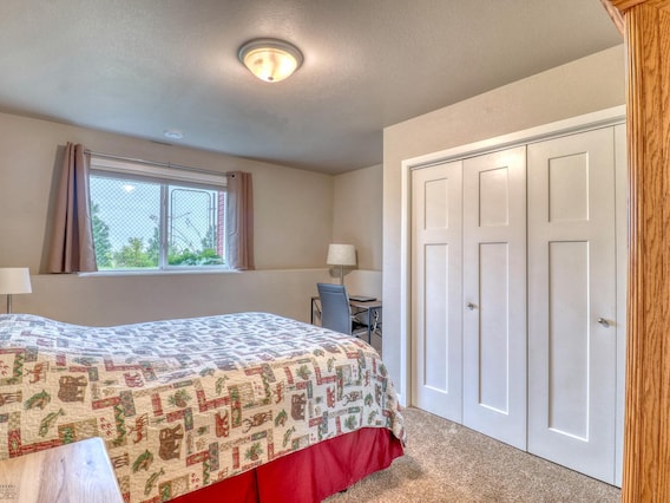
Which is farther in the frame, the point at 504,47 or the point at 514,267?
the point at 514,267

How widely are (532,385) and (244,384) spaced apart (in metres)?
1.81

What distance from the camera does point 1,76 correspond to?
7.07ft

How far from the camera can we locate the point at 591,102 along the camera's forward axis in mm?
2036

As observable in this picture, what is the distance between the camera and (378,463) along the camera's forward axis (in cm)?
198

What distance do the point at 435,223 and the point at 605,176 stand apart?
109 centimetres

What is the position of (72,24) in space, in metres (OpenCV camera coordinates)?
(-1.24, -1.07, 1.66)

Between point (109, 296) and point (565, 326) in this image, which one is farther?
point (109, 296)

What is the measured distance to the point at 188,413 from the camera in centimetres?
139

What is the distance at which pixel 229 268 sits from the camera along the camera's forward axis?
405 centimetres

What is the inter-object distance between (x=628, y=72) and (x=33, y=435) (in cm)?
195

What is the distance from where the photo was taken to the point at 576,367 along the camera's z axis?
6.98 ft

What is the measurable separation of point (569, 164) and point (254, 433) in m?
2.24

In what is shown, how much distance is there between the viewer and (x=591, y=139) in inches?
81.5

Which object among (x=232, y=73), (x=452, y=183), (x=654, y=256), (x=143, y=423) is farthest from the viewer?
(x=452, y=183)

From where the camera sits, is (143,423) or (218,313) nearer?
(143,423)

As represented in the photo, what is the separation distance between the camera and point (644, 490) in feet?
2.61

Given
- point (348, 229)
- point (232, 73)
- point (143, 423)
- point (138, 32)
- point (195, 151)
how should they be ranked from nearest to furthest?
point (143, 423)
point (138, 32)
point (232, 73)
point (195, 151)
point (348, 229)

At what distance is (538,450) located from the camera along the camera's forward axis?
7.40ft

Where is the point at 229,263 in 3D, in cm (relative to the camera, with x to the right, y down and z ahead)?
(-121, 14, 406)

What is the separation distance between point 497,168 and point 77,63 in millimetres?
2656

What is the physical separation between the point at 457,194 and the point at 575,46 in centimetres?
107

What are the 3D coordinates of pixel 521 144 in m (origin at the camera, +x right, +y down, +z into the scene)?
(1.19, -0.68, 2.34)
